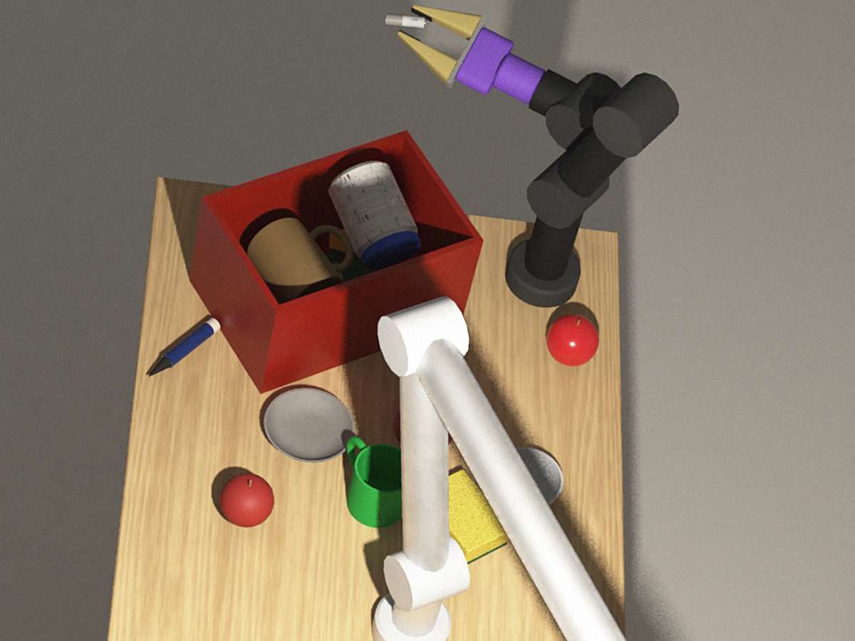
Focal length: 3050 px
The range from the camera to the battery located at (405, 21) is 3.92 meters.
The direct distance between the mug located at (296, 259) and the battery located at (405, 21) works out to 0.35 meters.
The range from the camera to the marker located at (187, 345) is 3.88 meters.
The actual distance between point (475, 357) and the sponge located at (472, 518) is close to 0.28 meters.
